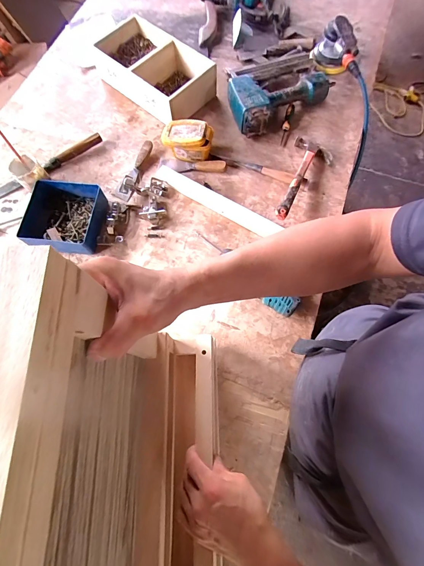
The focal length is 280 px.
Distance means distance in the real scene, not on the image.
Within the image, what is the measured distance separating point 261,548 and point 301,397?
18.6 cm

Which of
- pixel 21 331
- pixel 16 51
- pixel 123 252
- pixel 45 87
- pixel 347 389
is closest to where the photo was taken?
pixel 21 331

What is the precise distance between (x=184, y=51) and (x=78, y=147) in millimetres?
378

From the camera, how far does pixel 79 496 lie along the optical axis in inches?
8.62

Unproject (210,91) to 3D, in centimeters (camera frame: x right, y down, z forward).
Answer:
(-0.4, -50.1, 73.9)

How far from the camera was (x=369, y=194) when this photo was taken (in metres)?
1.638

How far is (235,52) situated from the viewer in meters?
0.861

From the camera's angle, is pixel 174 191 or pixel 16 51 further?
pixel 16 51

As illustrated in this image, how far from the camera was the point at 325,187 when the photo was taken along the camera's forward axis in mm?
684

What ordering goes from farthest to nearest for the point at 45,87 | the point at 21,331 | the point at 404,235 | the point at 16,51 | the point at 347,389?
the point at 16,51 → the point at 45,87 → the point at 347,389 → the point at 404,235 → the point at 21,331

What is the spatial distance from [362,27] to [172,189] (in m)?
0.820

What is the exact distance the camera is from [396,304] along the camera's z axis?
38.8cm

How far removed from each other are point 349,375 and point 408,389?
0.075 metres

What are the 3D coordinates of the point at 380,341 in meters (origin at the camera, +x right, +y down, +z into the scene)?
(0.190, 0.066, 0.319)

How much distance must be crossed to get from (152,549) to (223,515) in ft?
0.361

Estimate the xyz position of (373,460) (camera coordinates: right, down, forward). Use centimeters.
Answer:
(15.4, 16.9, 27.0)

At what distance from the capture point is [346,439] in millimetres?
304

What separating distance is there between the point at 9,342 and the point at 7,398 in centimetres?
2.7

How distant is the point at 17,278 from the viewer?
15.5 cm

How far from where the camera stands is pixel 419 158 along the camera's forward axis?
5.602 ft

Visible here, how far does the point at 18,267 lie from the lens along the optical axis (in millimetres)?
157

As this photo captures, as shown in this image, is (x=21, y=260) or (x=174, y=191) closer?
(x=21, y=260)
